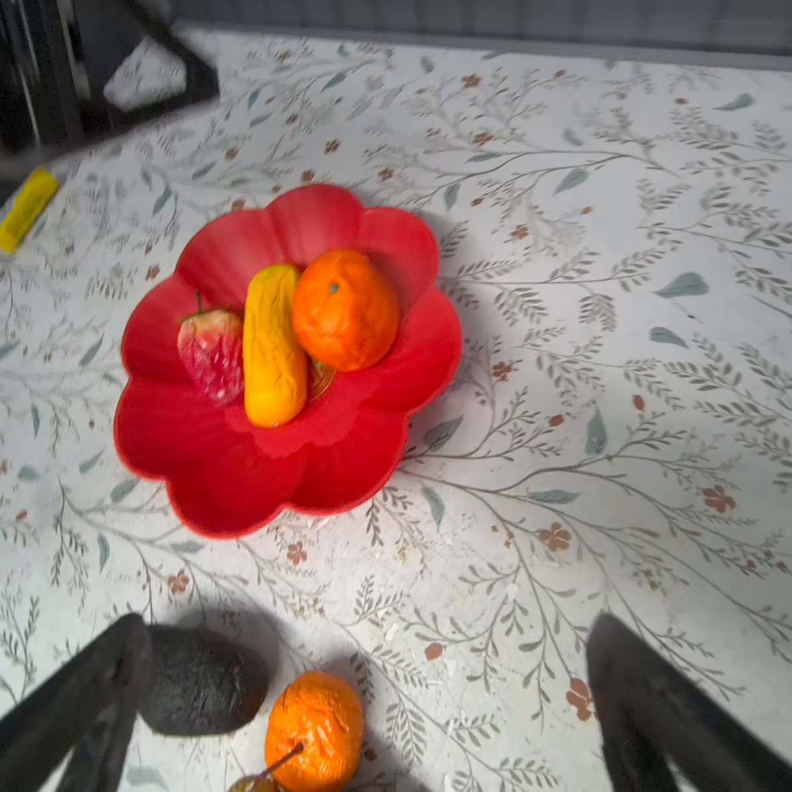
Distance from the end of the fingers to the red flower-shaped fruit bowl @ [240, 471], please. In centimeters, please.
23.7cm
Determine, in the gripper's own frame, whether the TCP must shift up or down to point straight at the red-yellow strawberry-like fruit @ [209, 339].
down
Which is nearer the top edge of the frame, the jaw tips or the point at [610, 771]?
the jaw tips
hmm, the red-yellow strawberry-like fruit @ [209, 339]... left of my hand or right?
left
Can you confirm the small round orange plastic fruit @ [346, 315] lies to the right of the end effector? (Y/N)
N
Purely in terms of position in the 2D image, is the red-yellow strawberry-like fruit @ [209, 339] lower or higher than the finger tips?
higher
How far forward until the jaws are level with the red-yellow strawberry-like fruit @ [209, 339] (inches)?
9.6in
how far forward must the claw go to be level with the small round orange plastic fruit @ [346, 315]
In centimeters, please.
21.0cm
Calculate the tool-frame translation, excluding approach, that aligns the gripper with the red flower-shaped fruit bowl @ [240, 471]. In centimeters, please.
left: 8.8cm and down: 10.5cm
